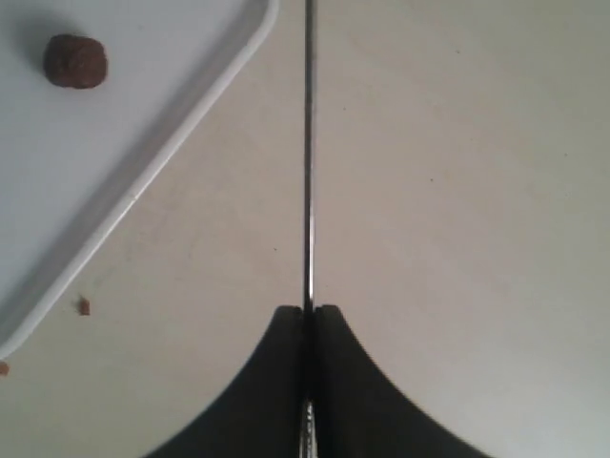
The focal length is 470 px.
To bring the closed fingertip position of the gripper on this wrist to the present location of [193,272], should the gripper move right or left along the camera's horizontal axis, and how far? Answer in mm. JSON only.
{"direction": "left", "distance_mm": 63}

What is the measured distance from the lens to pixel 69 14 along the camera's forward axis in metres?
0.242

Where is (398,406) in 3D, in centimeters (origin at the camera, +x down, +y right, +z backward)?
(3.1, 1.5, -7.4)

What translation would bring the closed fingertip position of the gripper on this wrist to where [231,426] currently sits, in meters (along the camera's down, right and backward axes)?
(-0.003, -0.012, 0.053)

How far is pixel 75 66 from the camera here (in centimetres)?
22.3

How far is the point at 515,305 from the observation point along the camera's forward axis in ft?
1.025

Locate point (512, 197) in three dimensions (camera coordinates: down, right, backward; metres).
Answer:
(-0.009, 0.139, -0.314)

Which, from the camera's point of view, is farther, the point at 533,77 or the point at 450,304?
the point at 533,77

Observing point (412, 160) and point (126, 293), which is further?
point (412, 160)

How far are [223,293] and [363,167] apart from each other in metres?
0.112

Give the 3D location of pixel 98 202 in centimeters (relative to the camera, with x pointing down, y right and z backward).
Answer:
(-0.4, -10.6, -24.5)

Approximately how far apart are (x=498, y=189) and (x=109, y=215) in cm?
23.9

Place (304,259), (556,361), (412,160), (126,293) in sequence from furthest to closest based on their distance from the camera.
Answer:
(556,361) > (412,160) > (304,259) > (126,293)

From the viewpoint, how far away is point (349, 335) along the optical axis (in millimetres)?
99

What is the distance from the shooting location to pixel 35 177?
0.780ft

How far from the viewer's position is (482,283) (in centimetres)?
30.7

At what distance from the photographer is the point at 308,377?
0.106m

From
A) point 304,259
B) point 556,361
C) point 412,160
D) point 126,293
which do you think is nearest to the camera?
point 126,293

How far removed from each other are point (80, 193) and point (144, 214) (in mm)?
33

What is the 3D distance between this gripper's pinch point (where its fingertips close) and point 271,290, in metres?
0.153

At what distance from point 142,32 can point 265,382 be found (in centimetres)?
22.5

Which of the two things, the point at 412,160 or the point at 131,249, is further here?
the point at 412,160

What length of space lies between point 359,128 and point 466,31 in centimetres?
10.0

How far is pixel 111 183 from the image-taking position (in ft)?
0.810

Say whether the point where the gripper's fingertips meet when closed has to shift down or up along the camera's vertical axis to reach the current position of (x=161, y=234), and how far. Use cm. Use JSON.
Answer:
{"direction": "up", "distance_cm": 2.1}

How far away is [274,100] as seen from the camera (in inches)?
10.73

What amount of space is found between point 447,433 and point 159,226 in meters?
0.214
